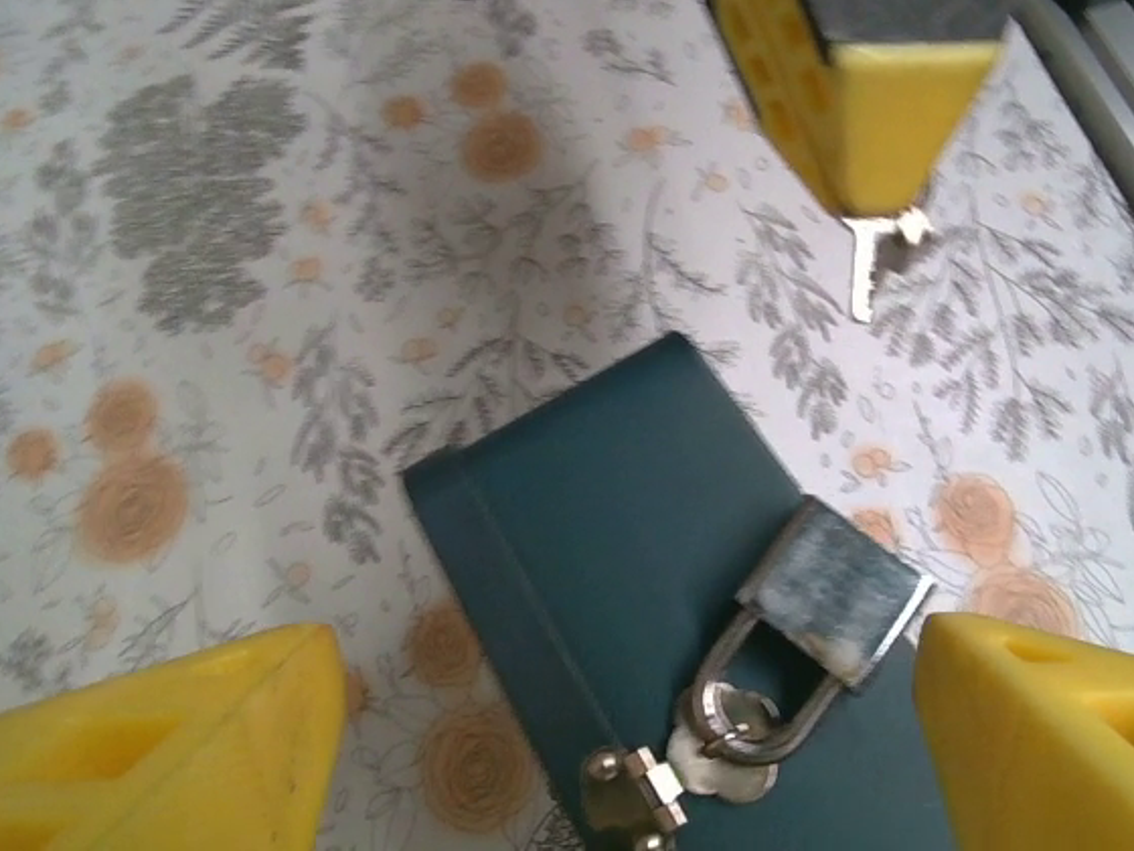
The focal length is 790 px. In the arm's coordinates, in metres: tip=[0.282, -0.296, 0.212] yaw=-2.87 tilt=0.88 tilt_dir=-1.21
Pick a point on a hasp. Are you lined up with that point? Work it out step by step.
Hasp: at (628, 787)
Going straight down, the gripper lands at: (667, 681)
Gap right in the image ≈ -0.007 m
Gap up in the image ≈ -0.018 m
Image right, in the arm's axes = (cos(yaw), sin(yaw)) = (cos(-2.87), sin(-2.87)) = (-0.963, -0.268)
Image up, in the arm's axes = (-sin(yaw), cos(yaw)) = (0.268, -0.963)
Move = gap right × image right + gap up × image up = -0.007 × (-0.963, -0.268) + (-0.018) × (0.268, -0.963) = (0.002, 0.019) m
Target = tip + move = (0.282, -0.296) + (0.002, 0.019) = (0.284, -0.277) m
Distance to move = √(0.002² + 0.019²) = 0.019 m
Lined up (within 0.02 m)? 0.019 < 0.02, so yes
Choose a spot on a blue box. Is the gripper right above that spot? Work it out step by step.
Blue box: at (608, 527)
Going straight down, the gripper lands at: (667, 681)
Gap right in the image ≈ -0.011 m
Gap up in the image ≈ 0.032 m
Image right, in the arm's axes = (cos(yaw), sin(yaw)) = (cos(-2.87), sin(-2.87)) = (-0.963, -0.268)
Image up, in the arm's axes = (-sin(yaw), cos(yaw)) = (0.268, -0.963)
Move = gap right × image right + gap up × image up = -0.011 × (-0.963, -0.268) + 0.032 × (0.268, -0.963) = (0.019, -0.028) m
Target = tip + move = (0.282, -0.296) + (0.019, -0.028) = (0.301, -0.324) m
Distance to move = √(0.019² + (-0.028)²) = 0.034 m
Lined up (within 0.02 m)? 0.034 ≥ 0.02, so no
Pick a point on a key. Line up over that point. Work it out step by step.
Key: at (869, 268)
Going straight down, the gripper lands at: (667, 681)
Gap right in the image ≈ 0.050 m
Gap up in the image ≈ 0.087 m
Image right, in the arm's axes = (cos(yaw), sin(yaw)) = (cos(-2.87), sin(-2.87)) = (-0.963, -0.268)
Image up, in the arm's axes = (-sin(yaw), cos(yaw)) = (0.268, -0.963)
Move = gap right × image right + gap up × image up = 0.050 × (-0.963, -0.268) + 0.087 × (0.268, -0.963) = (-0.025, -0.097) m
Target = tip + move = (0.282, -0.296) + (-0.025, -0.097) = (0.257, -0.393) m
Distance to move = √((-0.025)² + (-0.097)²) = 0.100 m
Lined up already (within 0.02 m)? 0.100 ≥ 0.02, so no
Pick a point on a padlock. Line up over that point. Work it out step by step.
Padlock: at (831, 588)
Going straight down, the gripper lands at: (667, 681)
Gap right in the image ≈ 0.032 m
Gap up in the image ≈ 0.016 m
Image right, in the arm's axes = (cos(yaw), sin(yaw)) = (cos(-2.87), sin(-2.87)) = (-0.963, -0.268)
Image up, in the arm's axes = (-sin(yaw), cos(yaw)) = (0.268, -0.963)
Move = gap right × image right + gap up × image up = 0.032 × (-0.963, -0.268) + 0.016 × (0.268, -0.963) = (-0.027, -0.024) m
Target = tip + move = (0.282, -0.296) + (-0.027, -0.024) = (0.255, -0.320) m
Distance to move = √((-0.027)² + (-0.024)²) = 0.036 m
Lined up already (within 0.02 m)? 0.036 ≥ 0.02, so no
